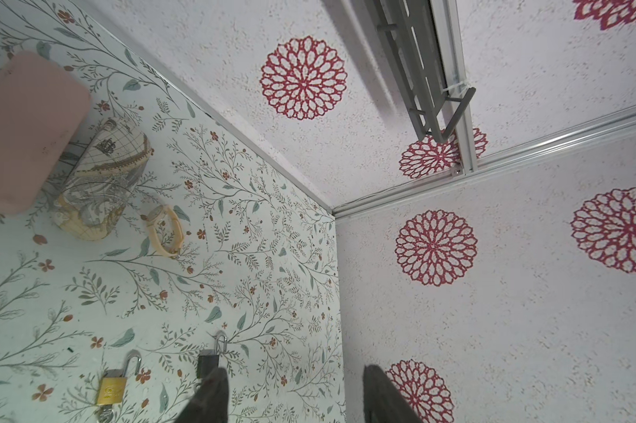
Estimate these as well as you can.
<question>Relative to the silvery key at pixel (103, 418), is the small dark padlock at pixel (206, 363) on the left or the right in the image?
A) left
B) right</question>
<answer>B</answer>
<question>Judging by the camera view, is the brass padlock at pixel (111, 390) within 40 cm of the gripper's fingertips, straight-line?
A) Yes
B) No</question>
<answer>A</answer>
